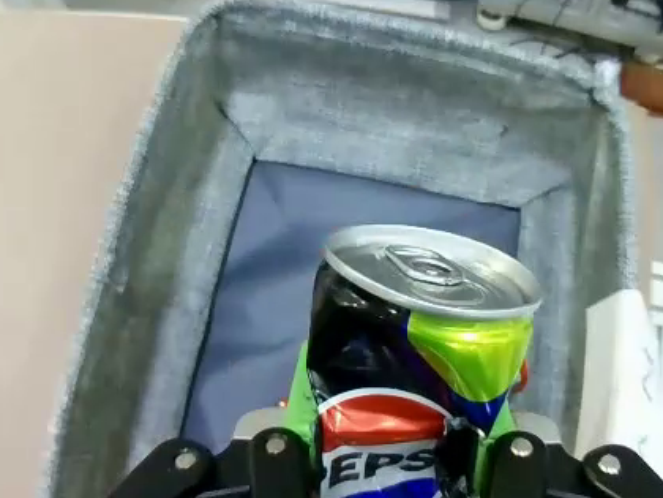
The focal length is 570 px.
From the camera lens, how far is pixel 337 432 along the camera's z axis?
0.115m

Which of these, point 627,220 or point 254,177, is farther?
point 254,177

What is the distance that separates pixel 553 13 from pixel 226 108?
128.4cm

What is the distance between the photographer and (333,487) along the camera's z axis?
0.370 feet

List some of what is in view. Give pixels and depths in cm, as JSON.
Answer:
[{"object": "basket", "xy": [169, 250], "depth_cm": 29.5}, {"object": "black can", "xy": [420, 377], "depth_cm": 11.7}]

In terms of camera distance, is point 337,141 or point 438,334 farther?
point 337,141

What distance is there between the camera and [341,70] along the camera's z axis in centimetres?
29.4

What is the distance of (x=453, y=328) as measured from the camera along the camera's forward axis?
0.378ft

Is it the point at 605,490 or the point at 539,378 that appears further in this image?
the point at 539,378

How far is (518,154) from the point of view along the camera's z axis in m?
0.315

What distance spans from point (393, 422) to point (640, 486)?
5.2 cm

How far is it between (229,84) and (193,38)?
0.059m

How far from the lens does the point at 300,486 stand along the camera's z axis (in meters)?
0.097

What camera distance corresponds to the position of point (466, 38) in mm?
256

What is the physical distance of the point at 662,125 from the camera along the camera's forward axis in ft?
4.072

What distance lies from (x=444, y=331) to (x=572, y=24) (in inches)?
58.01

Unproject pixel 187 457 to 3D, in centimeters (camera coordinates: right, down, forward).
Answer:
(-2.8, 4.0, 10.3)

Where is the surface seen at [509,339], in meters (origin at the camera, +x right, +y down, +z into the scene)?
(0.037, 0.019, 0.116)
